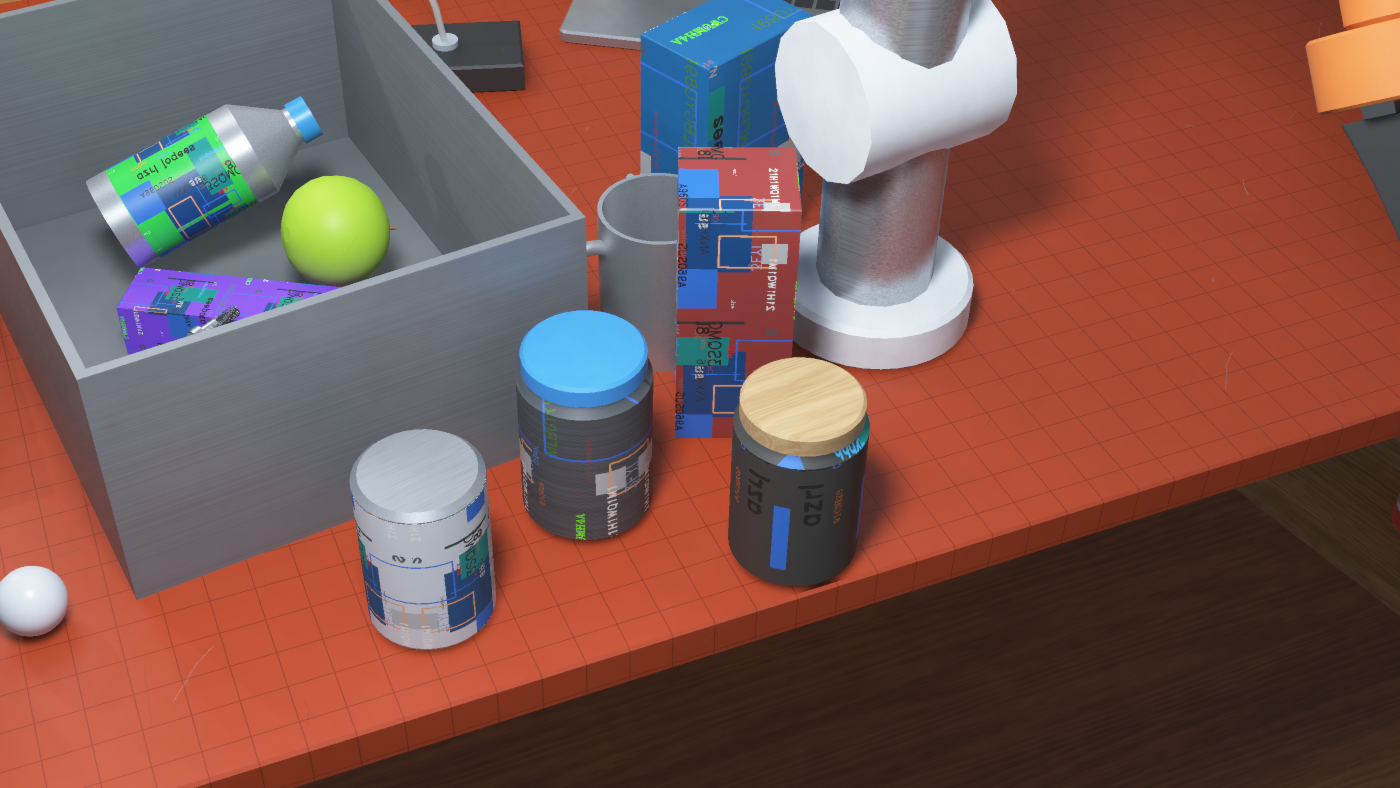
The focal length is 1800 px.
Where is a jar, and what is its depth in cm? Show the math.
Position in the image: (585, 424)
Edges: (584, 310), (584, 539)
Size in the image = 539 − 310 = 229 px
Actual size ≈ 13.8 cm
Depth = focal length × actual size ÷ size in the image = 1800 × 13.8 ÷ 229 = 108.5 cm
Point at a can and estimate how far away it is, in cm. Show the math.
Position in the image: (424, 538)
Edges: (410, 430), (443, 647)
Size in the image = √((443 − 410)² + (647 − 430)²) = 219 px
Actual size ≈ 12.6 cm
Depth = focal length × actual size ÷ size in the image = 1800 × 12.6 ÷ 219 = 103.6 cm
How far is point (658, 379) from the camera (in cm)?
121.0
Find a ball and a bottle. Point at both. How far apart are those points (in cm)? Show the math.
Ball: pixel (32, 601), depth ≈ 100.5 cm
Bottle: pixel (200, 176), depth ≈ 119.6 cm
Offset in the image plane ≈ 26.3 cm
Depth offset = 119.6 − 100.5 = 19.1 cm
Total distance = √(offset in the image plane² + depth offset²) = √(26.3² + 19.1²) = 32.5 cm
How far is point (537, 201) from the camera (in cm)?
110.1
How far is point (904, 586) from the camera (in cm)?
110.2
